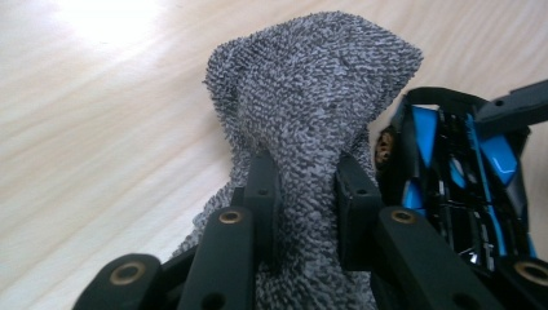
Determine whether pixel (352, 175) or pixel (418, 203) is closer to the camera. In this photo, of pixel (352, 175) and pixel (418, 203), the one closer to the camera is pixel (352, 175).
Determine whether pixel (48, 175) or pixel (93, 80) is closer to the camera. In this photo, of pixel (48, 175) and pixel (93, 80), the one closer to the camera is pixel (48, 175).
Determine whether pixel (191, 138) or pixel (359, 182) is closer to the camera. In this photo, of pixel (191, 138) and pixel (359, 182), the one closer to the camera is pixel (359, 182).
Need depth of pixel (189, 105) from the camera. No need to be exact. The camera's distance to pixel (189, 105) comes out to 6 inches.
